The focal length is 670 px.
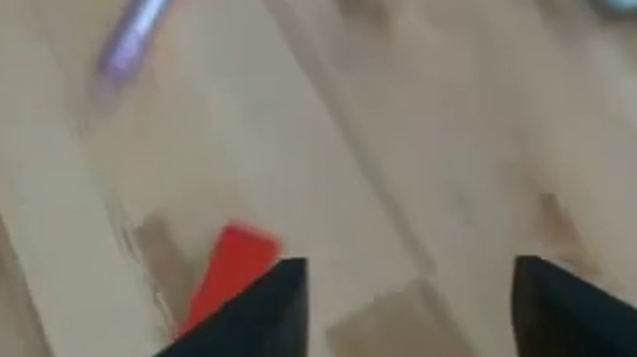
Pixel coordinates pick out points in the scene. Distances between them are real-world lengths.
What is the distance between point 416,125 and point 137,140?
3.92 inches

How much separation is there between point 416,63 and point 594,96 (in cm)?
5.9

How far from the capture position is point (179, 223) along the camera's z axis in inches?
9.26

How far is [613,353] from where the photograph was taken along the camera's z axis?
7.1 centimetres

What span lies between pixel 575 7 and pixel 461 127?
56mm

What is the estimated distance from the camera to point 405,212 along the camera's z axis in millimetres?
218

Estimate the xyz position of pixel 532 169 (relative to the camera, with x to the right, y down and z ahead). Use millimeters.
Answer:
(69, -3, 212)

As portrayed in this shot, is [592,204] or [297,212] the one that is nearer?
[592,204]

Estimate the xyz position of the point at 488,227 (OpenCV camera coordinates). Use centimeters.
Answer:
(5.4, 1.5, 21.1)

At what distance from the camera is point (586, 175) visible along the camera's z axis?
20.8 centimetres

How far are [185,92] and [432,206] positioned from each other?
9.8cm

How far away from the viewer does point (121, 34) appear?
0.252 metres

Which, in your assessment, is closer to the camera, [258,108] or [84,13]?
[258,108]

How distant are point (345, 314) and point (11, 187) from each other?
0.133 m

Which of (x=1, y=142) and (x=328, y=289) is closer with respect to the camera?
(x=328, y=289)

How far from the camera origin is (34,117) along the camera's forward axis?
25.6 centimetres

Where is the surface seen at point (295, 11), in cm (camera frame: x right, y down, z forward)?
(-0.8, -6.0, 24.1)

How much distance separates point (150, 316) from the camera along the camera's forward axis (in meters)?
0.231

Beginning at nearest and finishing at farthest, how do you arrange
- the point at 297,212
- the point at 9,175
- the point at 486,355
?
the point at 486,355, the point at 297,212, the point at 9,175

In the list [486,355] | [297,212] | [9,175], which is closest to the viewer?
[486,355]

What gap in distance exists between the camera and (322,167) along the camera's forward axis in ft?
0.746

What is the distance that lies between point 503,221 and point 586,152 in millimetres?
34

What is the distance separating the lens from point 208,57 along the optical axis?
245mm
